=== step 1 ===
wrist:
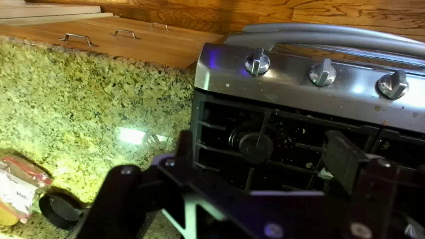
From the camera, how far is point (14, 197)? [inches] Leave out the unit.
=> 29.7
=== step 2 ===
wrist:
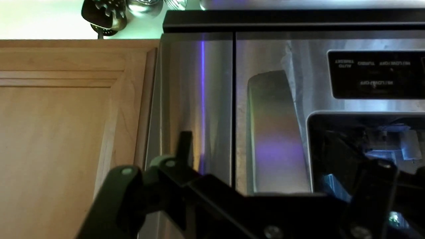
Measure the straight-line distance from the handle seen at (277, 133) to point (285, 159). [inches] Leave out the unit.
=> 0.9
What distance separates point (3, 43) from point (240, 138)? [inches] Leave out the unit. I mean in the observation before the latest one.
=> 25.6
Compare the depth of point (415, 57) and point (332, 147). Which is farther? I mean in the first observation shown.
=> point (415, 57)
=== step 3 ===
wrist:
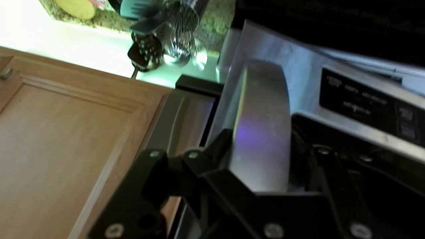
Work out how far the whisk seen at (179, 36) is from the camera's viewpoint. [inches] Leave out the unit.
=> 30.3
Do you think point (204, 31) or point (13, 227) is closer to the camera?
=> point (13, 227)
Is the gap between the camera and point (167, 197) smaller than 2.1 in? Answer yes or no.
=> No.
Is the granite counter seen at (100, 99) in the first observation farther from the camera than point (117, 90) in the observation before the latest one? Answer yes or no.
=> Yes.
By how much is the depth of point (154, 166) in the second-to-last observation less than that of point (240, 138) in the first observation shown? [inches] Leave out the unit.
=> 18.2
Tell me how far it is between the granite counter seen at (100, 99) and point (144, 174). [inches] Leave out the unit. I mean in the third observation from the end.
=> 22.8
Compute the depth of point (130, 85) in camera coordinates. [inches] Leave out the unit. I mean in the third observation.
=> 19.3
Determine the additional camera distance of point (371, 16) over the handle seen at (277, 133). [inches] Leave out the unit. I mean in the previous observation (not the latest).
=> 2.0
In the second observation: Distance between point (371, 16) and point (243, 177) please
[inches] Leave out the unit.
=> 8.3
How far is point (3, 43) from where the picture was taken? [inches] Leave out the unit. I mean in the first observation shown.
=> 24.6
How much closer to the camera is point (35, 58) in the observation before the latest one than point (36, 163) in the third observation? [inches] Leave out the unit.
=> 3.3
